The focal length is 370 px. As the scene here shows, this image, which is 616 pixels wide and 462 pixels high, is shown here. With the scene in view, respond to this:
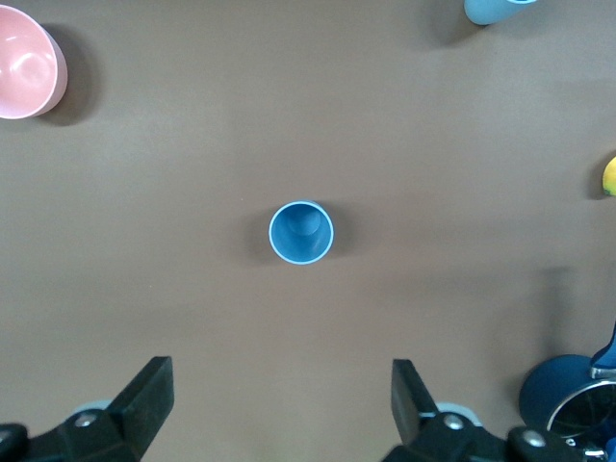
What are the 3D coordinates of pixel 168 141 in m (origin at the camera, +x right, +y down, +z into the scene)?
(-0.205, -0.131, 0.538)

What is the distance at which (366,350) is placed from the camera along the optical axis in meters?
0.597

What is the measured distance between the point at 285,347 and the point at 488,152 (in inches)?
16.82

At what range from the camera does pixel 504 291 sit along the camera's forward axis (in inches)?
22.54

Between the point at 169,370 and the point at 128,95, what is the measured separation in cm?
49.7

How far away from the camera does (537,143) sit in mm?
529

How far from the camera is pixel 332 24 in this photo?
1.654ft

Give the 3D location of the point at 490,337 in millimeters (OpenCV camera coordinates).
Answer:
(286, 167, 588)

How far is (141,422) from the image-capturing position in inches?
4.80

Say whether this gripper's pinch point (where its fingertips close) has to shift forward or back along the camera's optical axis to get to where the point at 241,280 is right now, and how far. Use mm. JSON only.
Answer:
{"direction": "forward", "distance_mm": 414}

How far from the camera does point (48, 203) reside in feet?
1.835

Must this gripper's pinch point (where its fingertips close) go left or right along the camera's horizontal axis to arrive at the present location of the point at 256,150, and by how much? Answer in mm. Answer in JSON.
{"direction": "left", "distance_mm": 67}

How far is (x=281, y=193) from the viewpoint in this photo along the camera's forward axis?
21.67 inches

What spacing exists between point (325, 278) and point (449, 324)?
209 mm

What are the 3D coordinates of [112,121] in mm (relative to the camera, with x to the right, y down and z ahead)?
(-287, -160, 534)

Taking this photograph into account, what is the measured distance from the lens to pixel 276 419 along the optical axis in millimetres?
624

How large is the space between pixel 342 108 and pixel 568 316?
0.476m

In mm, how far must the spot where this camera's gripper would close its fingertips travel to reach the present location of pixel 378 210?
415

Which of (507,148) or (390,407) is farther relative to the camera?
(390,407)

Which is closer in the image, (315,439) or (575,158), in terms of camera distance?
(575,158)

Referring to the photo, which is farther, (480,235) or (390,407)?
(390,407)

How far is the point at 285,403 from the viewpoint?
0.618 metres

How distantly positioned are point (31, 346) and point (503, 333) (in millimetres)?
766

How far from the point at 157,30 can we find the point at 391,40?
0.322 meters

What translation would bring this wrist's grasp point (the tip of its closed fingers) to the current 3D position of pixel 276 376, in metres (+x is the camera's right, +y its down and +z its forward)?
(-0.044, 0.177, 0.445)
